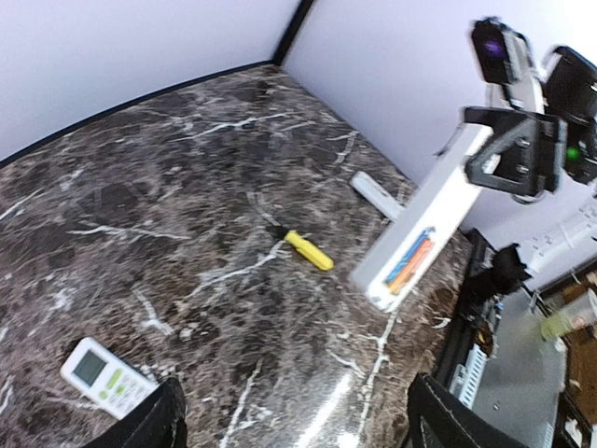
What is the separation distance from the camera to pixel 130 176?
435mm

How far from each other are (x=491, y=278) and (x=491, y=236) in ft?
0.80

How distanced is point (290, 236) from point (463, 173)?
0.32m

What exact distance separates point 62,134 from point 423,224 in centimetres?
53.1

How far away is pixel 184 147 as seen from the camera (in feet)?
1.67

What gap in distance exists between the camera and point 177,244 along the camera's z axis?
0.41m

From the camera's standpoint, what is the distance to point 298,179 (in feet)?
1.90

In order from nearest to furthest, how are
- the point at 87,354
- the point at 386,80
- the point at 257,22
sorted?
the point at 87,354 → the point at 257,22 → the point at 386,80

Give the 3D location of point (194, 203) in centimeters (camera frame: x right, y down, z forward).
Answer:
(-14.2, -3.1, 45.9)

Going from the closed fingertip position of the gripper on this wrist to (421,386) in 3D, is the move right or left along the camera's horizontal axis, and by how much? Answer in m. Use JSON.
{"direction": "right", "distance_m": 0.037}

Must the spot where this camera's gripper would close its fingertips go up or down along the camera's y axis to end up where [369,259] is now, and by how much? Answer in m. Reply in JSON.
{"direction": "up", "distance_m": 0.033}

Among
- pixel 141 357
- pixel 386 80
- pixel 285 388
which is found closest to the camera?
pixel 141 357

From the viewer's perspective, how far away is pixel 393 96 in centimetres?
72.4

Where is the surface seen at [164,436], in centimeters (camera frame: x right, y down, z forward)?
(-3.7, 6.2, 7.5)

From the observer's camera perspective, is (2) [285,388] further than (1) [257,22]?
No

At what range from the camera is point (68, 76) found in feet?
1.22

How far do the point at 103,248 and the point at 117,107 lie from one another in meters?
0.28

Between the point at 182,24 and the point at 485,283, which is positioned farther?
the point at 485,283

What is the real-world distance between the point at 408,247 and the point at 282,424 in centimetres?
28.7

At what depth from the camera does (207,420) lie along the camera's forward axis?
0.31 meters

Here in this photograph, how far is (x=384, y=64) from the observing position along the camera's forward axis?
0.69 meters

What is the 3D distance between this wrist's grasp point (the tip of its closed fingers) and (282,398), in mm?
312

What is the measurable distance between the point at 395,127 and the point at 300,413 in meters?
0.68

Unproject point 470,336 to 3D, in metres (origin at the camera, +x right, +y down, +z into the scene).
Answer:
(0.361, 0.223, 0.547)

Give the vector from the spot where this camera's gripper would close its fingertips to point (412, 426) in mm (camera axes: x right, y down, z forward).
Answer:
(37, 11, -8)

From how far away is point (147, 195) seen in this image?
43.3 centimetres

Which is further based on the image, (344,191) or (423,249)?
(344,191)
